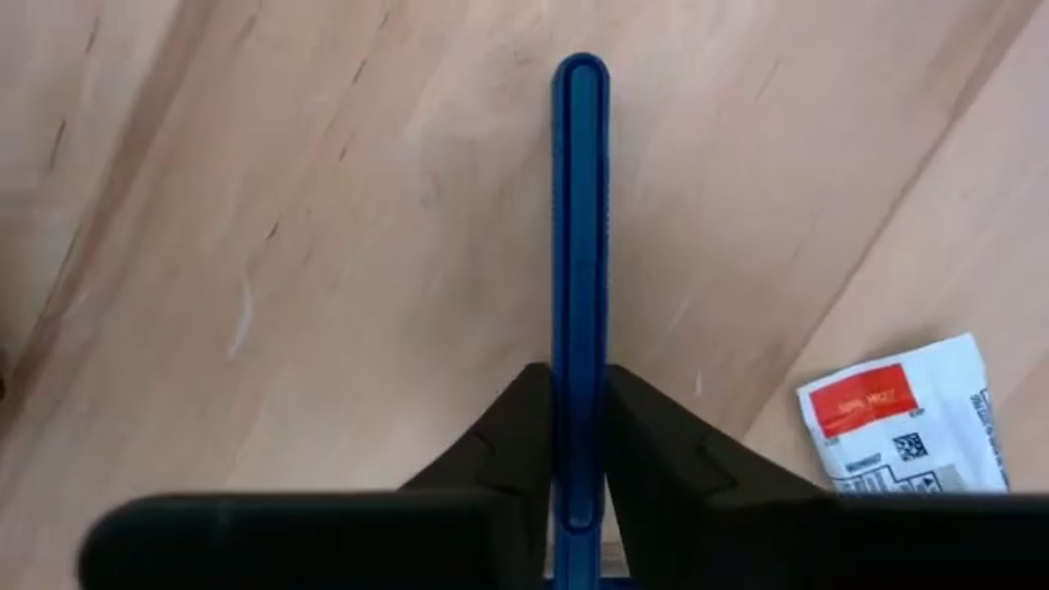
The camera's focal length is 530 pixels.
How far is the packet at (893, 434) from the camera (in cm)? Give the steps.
True size: about 3.4 cm
Edges: (816, 452), (992, 411)
Apparent size = sqrt((992 - 816)^2 + (452 - 411)^2) = 181 px
Distance = focal length * true size / apparent size = 530 * 3.4 / 181 = 10.0 cm
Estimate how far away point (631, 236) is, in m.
0.104
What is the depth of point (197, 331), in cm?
10.5
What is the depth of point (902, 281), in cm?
10.8
